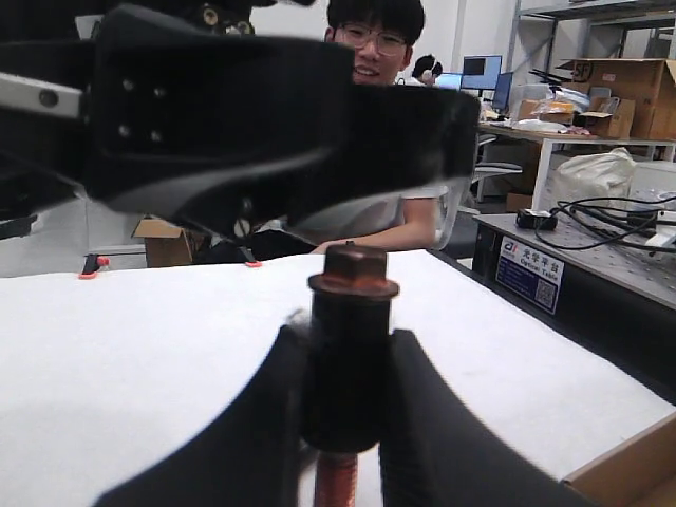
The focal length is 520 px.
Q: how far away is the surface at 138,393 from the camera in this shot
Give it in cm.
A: 39.8 centimetres
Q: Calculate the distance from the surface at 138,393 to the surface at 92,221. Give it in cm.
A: 236.1 centimetres
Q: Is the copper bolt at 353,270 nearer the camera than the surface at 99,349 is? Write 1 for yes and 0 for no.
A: 1
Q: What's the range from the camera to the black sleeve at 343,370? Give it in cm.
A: 10.8 centimetres
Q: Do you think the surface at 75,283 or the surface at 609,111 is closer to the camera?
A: The surface at 75,283
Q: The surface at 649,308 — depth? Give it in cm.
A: 50.5 centimetres
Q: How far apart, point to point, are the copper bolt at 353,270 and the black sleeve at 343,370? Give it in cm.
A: 2.1 centimetres
